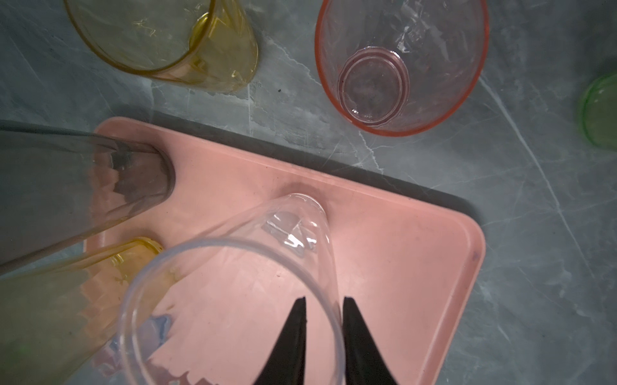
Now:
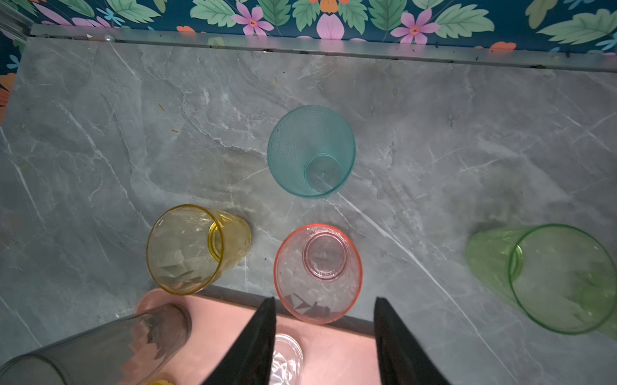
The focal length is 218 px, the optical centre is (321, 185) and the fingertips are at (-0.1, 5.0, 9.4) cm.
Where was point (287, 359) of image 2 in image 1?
[310, 218]
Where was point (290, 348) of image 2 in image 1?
[313, 208]
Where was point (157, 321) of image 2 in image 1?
[123, 148]
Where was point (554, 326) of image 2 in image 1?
out of view
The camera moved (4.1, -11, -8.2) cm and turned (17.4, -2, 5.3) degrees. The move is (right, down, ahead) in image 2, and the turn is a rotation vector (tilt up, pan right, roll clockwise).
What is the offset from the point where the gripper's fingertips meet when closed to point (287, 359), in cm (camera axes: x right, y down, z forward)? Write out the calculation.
In image 1: (310, 218)
Lens distortion: small, but non-square pixels can throw off triangulation
Depth by eye ≈ 27.7 cm
Right of the camera ≈ -4.4 cm
Down from the camera ≈ 20.9 cm
Offset = (right, down, depth) − fingertips = (-4.4, 20.9, 27.7) − (-0.1, 5.0, 9.4) = (-4.3, 15.9, 18.3) cm
Between the fingers? no
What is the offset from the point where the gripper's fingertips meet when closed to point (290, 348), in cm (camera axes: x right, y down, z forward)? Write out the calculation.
In image 1: (313, 208)
Lens distortion: small, but non-square pixels can throw off triangulation
Depth by eye ≈ 27.8 cm
Right of the camera ≈ -4.0 cm
Down from the camera ≈ 19.6 cm
Offset = (right, down, depth) − fingertips = (-4.0, 19.6, 27.8) − (-0.1, 5.0, 9.4) = (-3.9, 14.6, 18.4) cm
Between the fingers? no
